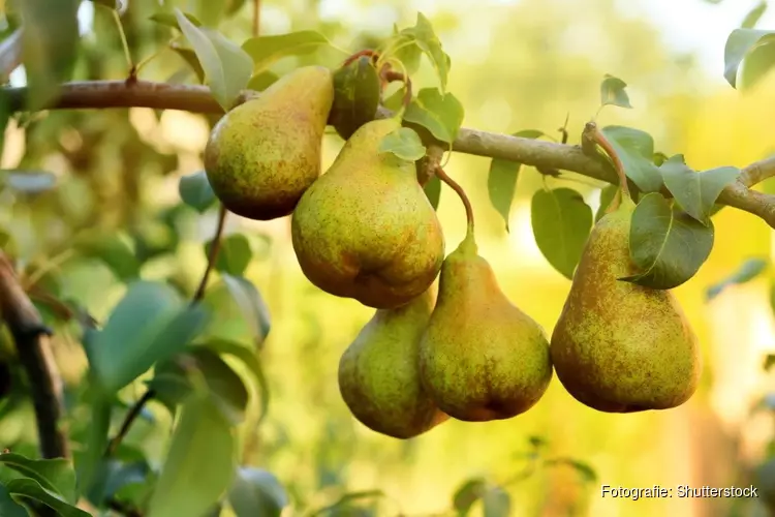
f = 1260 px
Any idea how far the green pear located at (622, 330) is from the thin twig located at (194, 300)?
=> The distance separating the green pear located at (622, 330) and the thin twig located at (194, 300) is roughly 27.1 centimeters.
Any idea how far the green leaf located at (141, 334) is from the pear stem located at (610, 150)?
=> The distance separating the green leaf located at (141, 334) and the pear stem located at (610, 150) is roughly 24.0 centimeters.
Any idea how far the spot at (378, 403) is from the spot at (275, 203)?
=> The distance separating the spot at (378, 403) and the spot at (275, 203) is roughly 11.8 centimeters.
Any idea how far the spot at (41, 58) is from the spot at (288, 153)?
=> The distance separating the spot at (41, 58) and the spot at (288, 153) is roughly 17.1 centimeters.
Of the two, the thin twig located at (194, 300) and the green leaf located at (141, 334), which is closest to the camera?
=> Between the green leaf located at (141, 334) and the thin twig located at (194, 300), the nearer to the camera turns out to be the green leaf.
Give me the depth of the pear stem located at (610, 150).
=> The z-distance from the camera to the pear stem located at (610, 150) is 61.0 centimeters.
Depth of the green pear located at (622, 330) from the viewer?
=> From the look of it, the green pear located at (622, 330) is 58.3 centimeters from the camera.
